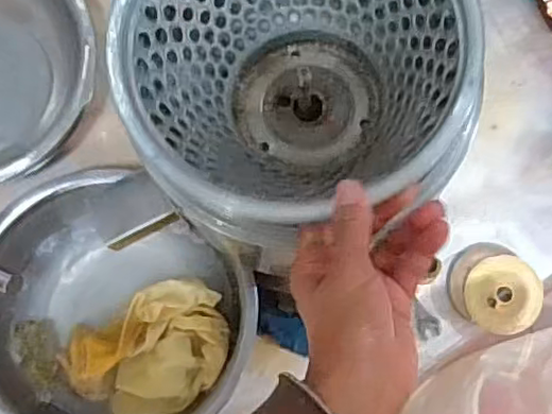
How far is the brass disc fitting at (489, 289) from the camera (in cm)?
84.3
